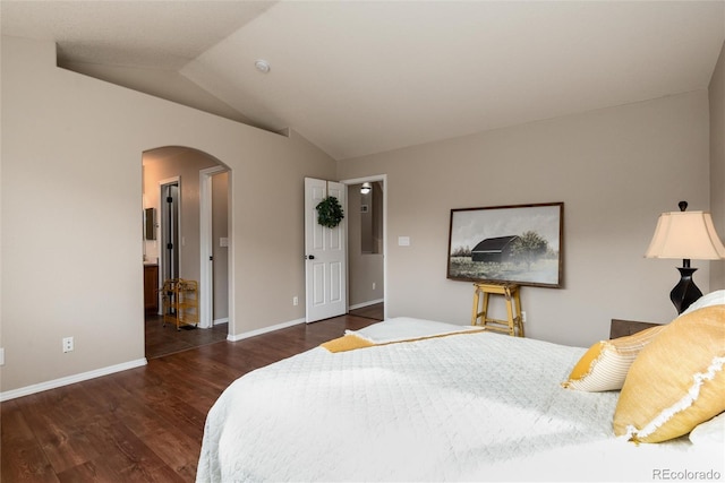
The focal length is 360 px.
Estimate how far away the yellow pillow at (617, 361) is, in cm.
122.7
